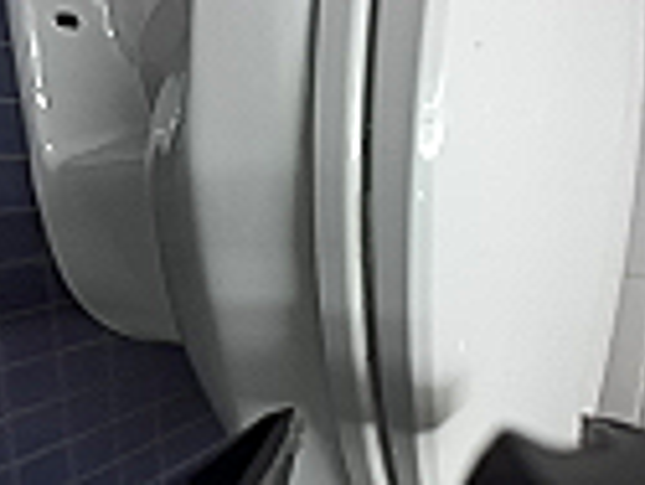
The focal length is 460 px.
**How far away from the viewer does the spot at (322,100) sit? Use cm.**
13.5 centimeters

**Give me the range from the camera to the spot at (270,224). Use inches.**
6.0 inches

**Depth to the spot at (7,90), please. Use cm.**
44.3 centimeters

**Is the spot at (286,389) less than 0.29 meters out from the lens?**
yes

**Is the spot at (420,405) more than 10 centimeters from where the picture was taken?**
yes

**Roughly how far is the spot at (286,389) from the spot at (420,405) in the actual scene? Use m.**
0.053 meters

